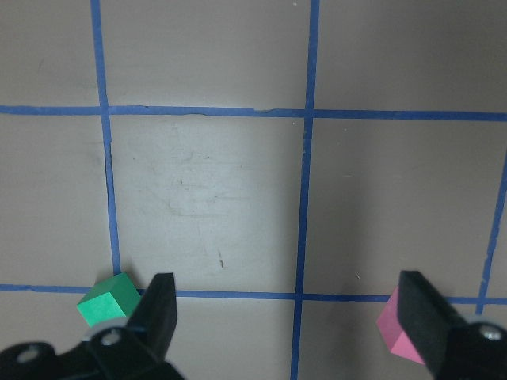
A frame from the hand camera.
- Compute the distance from the fingertips to the pink cube at (400,346).
1. 13 cm 2. 21 cm 3. 35 cm
- 3.
